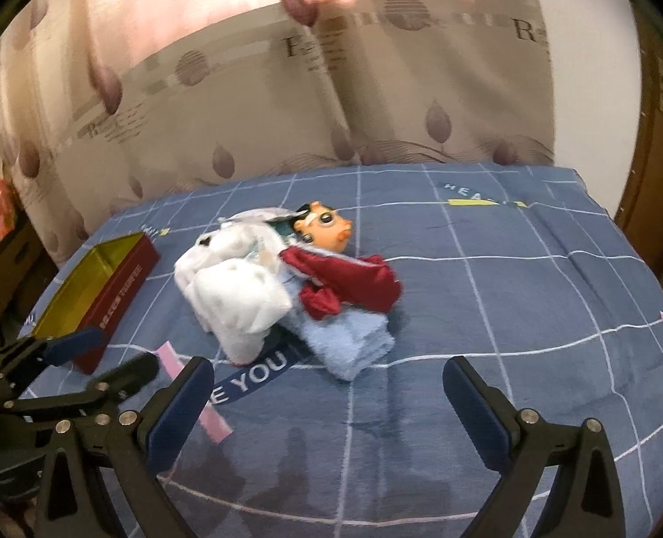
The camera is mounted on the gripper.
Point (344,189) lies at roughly 0.433 metres from the camera.
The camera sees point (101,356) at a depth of 0.234 metres.
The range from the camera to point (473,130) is 0.427 metres.
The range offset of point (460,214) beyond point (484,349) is 0.148 metres.
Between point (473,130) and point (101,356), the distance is 0.698 metres.
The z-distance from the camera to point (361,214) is 0.368 metres.
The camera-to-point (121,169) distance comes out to 0.519 metres.
